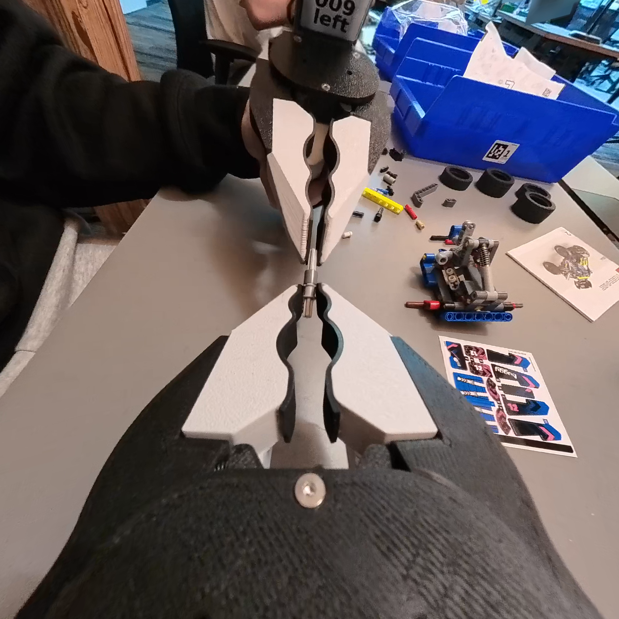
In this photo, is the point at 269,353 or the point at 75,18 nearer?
the point at 269,353

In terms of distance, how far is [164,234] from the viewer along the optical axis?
0.229 metres

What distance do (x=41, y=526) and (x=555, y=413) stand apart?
31.5 centimetres

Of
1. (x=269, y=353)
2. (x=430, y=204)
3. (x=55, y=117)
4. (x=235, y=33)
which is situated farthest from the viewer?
(x=235, y=33)

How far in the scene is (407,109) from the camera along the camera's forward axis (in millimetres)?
413

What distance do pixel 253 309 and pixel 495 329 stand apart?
213mm

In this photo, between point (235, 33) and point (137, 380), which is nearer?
point (137, 380)

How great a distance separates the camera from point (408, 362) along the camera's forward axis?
0.084 metres

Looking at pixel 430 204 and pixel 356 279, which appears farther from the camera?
pixel 430 204

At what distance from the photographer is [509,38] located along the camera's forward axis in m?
2.502

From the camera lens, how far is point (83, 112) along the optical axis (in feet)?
0.730

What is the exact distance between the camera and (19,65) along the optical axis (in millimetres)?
208

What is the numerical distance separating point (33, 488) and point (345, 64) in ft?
0.969

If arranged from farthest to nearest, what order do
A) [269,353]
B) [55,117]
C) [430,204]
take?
[430,204], [55,117], [269,353]

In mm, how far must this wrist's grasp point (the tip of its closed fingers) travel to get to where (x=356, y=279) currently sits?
98

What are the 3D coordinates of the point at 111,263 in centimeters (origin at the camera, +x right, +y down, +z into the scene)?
(-15.5, -3.6, 20.3)

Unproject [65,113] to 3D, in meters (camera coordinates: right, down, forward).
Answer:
(-0.207, -0.167, 0.221)

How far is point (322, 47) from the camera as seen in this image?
0.172 meters

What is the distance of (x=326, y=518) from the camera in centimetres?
4.6

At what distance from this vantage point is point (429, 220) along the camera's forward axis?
12.47 inches

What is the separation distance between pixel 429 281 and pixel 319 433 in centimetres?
16.6

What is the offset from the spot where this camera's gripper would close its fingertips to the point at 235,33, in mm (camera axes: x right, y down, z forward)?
(-249, -920, 726)

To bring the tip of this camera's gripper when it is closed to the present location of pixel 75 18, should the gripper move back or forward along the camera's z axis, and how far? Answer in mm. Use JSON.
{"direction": "forward", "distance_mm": 344}

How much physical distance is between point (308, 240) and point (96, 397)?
0.151m

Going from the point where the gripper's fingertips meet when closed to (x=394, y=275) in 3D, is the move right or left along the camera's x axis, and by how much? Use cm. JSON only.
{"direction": "right", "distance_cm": 8.2}

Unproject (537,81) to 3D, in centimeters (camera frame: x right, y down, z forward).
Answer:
(40.5, -40.5, 46.2)

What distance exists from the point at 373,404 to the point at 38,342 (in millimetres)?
258
